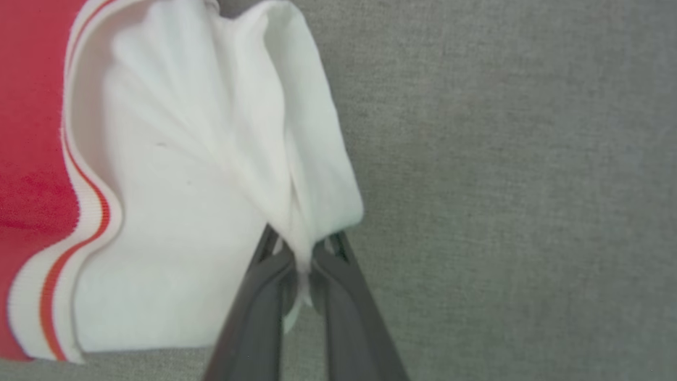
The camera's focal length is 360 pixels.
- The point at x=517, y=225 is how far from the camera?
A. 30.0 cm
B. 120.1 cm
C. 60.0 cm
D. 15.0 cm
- D
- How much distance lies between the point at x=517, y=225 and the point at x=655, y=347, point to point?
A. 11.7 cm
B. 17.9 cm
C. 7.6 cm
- C
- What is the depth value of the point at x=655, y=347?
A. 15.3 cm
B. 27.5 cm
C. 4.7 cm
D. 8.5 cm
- A
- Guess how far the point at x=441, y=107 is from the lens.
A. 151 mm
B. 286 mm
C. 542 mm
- A
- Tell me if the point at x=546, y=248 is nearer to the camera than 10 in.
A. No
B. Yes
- B
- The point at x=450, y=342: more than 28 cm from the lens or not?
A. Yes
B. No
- B
